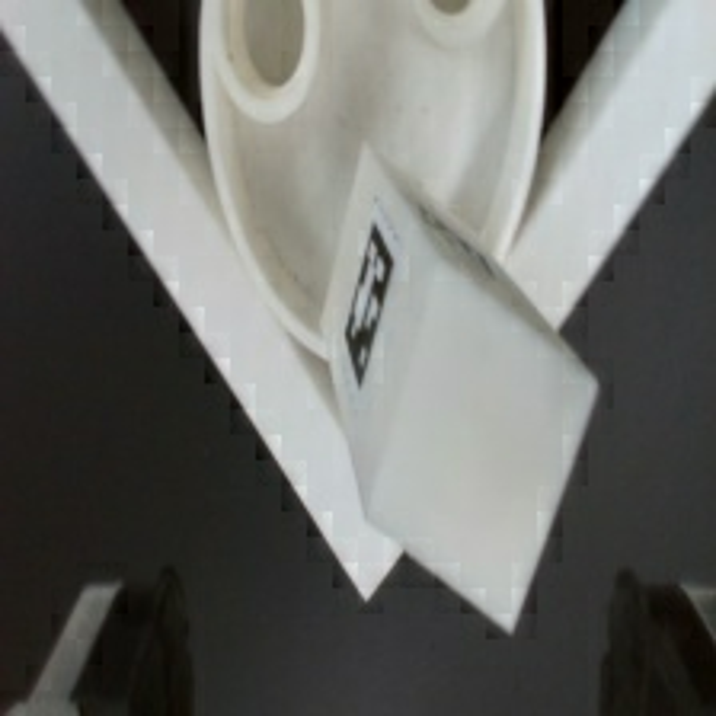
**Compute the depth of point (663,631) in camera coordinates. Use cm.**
7.2 centimetres

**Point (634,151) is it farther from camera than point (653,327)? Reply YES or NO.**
NO

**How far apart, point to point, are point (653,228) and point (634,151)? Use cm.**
4.2 centimetres

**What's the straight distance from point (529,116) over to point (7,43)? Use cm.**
17.9 centimetres

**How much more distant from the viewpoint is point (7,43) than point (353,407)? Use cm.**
5.3 centimetres

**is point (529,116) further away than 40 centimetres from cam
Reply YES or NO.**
NO

